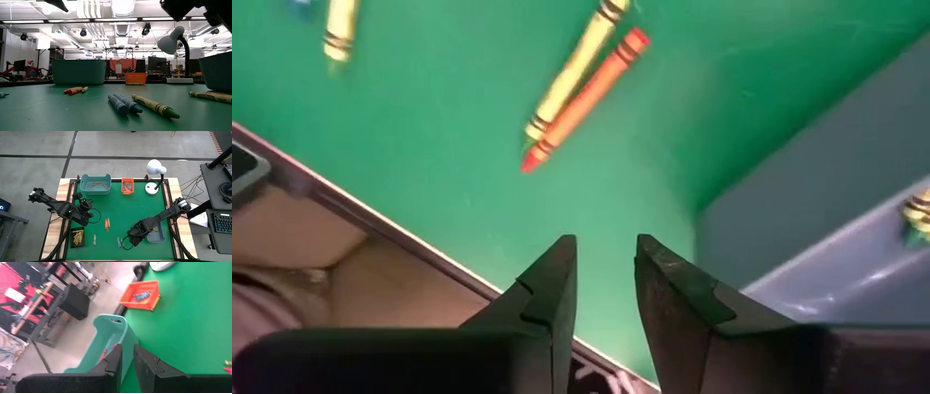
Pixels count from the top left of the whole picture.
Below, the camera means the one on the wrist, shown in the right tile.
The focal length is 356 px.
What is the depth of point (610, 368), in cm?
29.7
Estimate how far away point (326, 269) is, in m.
0.264
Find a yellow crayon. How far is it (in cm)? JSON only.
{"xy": [580, 67], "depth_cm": 16.0}
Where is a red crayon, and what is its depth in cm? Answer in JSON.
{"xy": [583, 101], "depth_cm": 16.9}
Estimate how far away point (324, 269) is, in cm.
26.4
